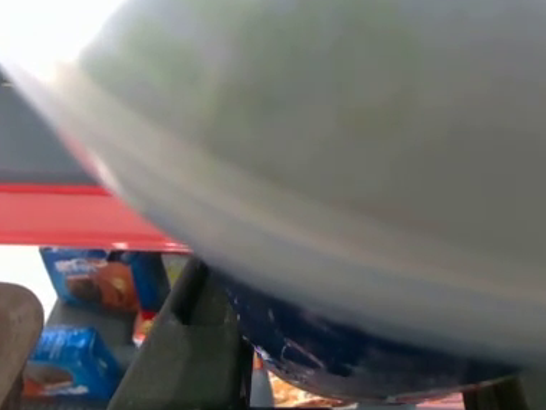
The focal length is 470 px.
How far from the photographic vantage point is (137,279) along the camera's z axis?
63.3 cm

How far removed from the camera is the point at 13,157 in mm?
304

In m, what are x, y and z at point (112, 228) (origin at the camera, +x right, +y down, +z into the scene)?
(-0.095, 0.014, 0.293)

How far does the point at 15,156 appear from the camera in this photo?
0.305m

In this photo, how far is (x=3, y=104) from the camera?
0.341 metres

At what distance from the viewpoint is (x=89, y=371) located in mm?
606

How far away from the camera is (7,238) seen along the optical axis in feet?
0.991

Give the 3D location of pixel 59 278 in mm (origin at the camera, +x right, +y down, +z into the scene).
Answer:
(-287, 100, 670)

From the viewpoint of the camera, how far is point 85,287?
0.671 meters

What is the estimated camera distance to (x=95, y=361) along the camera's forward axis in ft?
1.994

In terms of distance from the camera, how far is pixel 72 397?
62.7cm
